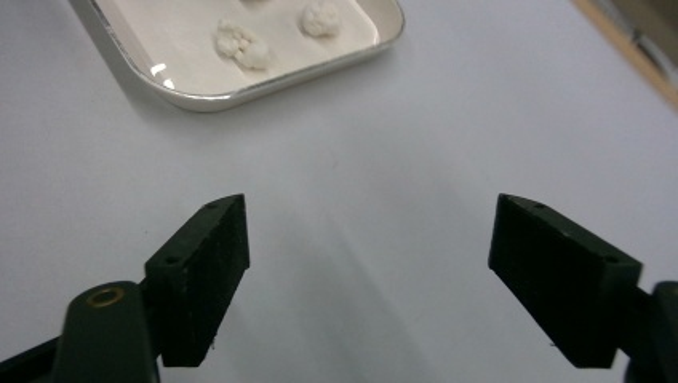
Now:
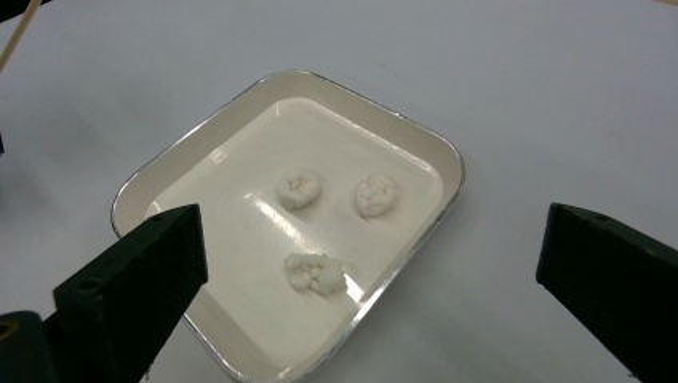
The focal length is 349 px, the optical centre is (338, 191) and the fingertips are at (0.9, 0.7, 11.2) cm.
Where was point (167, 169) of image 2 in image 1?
out of view
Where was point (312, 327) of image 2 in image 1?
[222, 86]
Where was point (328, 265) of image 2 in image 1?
[259, 41]
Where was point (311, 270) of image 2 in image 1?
[241, 39]
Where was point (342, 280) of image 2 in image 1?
[266, 61]
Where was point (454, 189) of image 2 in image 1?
[387, 38]
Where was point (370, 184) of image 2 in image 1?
[321, 5]
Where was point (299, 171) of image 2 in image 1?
out of view
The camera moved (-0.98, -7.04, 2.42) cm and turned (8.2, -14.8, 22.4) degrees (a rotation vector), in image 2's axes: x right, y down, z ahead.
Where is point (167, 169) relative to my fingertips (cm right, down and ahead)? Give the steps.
Same point in image 1: out of view, so can't triangulate
Depth by eye ≈ 20.7 cm
Right of the camera = (x − centre x) × depth ÷ focal length = (167 − 338) × 20.7 ÷ 349 = -10.1 cm
Down from the camera = (y − centre y) × depth ÷ focal length = (169 − 191) × 20.7 ÷ 349 = -1.3 cm
From the fingertips = (right, down, depth) − fingertips = (-10.1, -1.3, 20.7) − (0.9, 0.7, 11.2) = (-11.0, -2.0, 9.5) cm
Is that point where the fingertips would close? no
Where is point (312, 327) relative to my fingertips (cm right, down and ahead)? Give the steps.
Same point in image 1: (222, 86)
Lens distortion: small
With the camera's turn undone = (222, 86) rotated by (-8.2, 14.8, -22.4) degrees = (297, 173)
Shift in y = 173 − 327 = -154 px
Pixels from centre = 173 − 191 = -18 px
Depth = (focal length × move down − pixels from centre × move ahead) ÷ shift = (349 × (-7.04) − (-18) × 2.42) ÷ (-154) = (-2456.96 − (-43.56)) ÷ (-154) = -2413.4 ÷ (-154) = 15.7 cm
Right of the camera = (x − centre x) × depth ÷ focal length = (312 − 338) × 15.7 ÷ 349 = -1.2 cm
Down from the camera = (y − centre y) × depth ÷ focal length = (327 − 191) × 15.7 ÷ 349 = 6.1 cm
From the fingertips = (right, down, depth) − fingertips = (-1.2, 6.1, 15.7) − (0.9, 0.7, 11.2) = (-2.1, 5.4, 4.5) cm
Is that point where the fingertips would close? no
